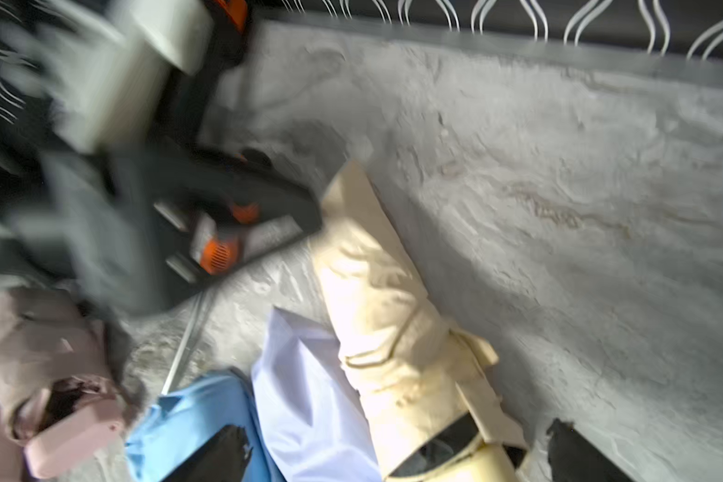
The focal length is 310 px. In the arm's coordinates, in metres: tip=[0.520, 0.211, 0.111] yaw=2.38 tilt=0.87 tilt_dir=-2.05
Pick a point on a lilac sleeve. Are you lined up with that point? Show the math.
Lilac sleeve: at (313, 403)
Going straight down, the gripper lands at: (430, 429)
Offset right in the image ≈ -0.071 m
Offset up in the image ≈ 0.007 m
Image right, in the arm's axes = (cos(yaw), sin(yaw)) = (cos(2.38), sin(2.38)) = (-0.724, 0.690)
Image up, in the arm's axes = (-sin(yaw), cos(yaw)) = (-0.690, -0.724)
Move = offset right × image right + offset up × image up = -0.071 × (-0.724, 0.690) + 0.007 × (-0.690, -0.724) = (0.047, -0.054) m
Target = tip + move = (0.520, 0.211) + (0.047, -0.054) = (0.567, 0.157) m
Distance to move = √(0.047² + (-0.054)²) = 0.072 m
Lined up (within 0.02 m)? 0.072 ≥ 0.02, so no
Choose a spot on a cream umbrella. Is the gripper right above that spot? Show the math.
Cream umbrella: at (389, 330)
Going straight down, the gripper lands at: (430, 429)
Offset right in the image ≈ -0.019 m
Offset up in the image ≈ 0.040 m
Image right, in the arm's axes = (cos(yaw), sin(yaw)) = (cos(2.38), sin(2.38)) = (-0.724, 0.690)
Image up, in the arm's axes = (-sin(yaw), cos(yaw)) = (-0.690, -0.724)
Move = offset right × image right + offset up × image up = -0.019 × (-0.724, 0.690) + 0.040 × (-0.690, -0.724) = (-0.014, -0.042) m
Target = tip + move = (0.520, 0.211) + (-0.014, -0.042) = (0.506, 0.169) m
Distance to move = √((-0.014)² + (-0.042)²) = 0.044 m
Lined up (within 0.02 m)? 0.044 ≥ 0.02, so no
